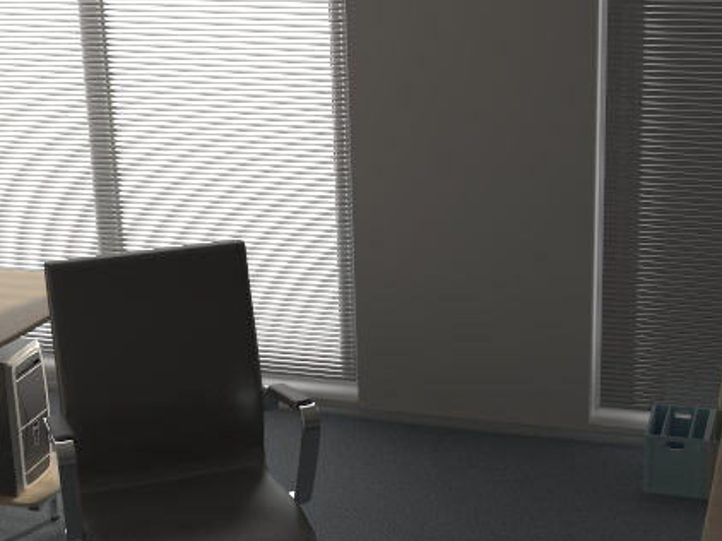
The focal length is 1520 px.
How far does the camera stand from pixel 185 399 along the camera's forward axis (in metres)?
3.66

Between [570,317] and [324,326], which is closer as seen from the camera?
[570,317]

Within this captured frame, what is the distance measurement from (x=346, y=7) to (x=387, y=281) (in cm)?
92

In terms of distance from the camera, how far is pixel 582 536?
4.41m

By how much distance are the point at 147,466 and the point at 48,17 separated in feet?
7.35

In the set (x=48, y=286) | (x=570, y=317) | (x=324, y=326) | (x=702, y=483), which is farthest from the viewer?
(x=324, y=326)

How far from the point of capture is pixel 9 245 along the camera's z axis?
220 inches

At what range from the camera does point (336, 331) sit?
17.3ft

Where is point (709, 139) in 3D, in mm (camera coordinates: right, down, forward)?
(1081, -407, 4696)

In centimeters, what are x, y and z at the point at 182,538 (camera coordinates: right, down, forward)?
(-39, 58, 333)

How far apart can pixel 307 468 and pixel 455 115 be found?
5.68 feet

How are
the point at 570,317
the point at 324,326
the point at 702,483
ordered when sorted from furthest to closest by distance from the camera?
the point at 324,326 → the point at 570,317 → the point at 702,483

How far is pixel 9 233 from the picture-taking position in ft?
18.2

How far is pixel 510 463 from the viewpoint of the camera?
4.89 m

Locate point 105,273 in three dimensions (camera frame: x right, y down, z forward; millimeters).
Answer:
(-609, 6, 3617)

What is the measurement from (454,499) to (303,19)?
1.62 metres

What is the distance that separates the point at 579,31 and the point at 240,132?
1.29 metres

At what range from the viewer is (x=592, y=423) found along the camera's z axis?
504 centimetres

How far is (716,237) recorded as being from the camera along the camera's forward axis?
4787 millimetres

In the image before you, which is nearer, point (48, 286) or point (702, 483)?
point (48, 286)

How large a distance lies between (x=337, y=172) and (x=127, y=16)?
89cm

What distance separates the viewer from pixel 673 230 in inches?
190
